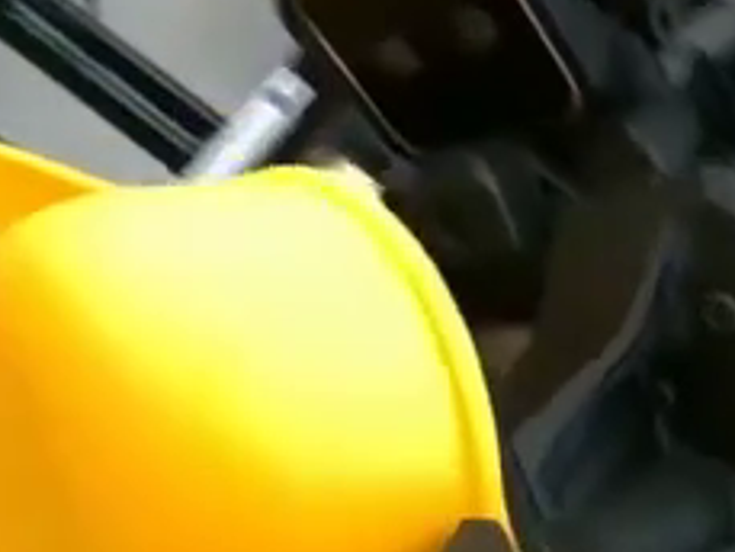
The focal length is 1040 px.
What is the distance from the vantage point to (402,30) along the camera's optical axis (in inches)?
7.11

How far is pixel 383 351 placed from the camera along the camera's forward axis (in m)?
0.112

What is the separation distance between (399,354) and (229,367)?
0.059ft

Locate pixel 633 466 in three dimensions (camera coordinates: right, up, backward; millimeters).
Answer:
(46, -33, -178)

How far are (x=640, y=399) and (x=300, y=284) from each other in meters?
0.085

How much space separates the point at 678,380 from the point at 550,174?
42 millimetres

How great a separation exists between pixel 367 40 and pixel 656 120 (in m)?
0.051

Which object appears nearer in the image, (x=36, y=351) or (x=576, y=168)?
(x=36, y=351)

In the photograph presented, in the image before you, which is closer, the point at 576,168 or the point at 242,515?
the point at 242,515

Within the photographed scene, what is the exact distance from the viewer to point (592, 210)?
174 millimetres

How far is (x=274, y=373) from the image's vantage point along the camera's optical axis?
0.355 feet

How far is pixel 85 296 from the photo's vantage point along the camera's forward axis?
0.112 metres

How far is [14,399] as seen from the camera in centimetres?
11.6

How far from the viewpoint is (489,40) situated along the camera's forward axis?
0.176 metres

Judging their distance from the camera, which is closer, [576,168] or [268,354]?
[268,354]

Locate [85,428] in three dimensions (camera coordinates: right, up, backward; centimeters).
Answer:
(-3.0, -1.6, -11.0)

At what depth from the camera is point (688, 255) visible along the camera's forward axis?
0.167 m

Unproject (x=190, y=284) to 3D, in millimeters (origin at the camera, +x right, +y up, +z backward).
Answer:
(-19, -1, -113)

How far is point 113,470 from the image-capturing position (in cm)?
10.9

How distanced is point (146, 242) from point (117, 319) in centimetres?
1.0

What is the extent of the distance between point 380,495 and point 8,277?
0.160 ft
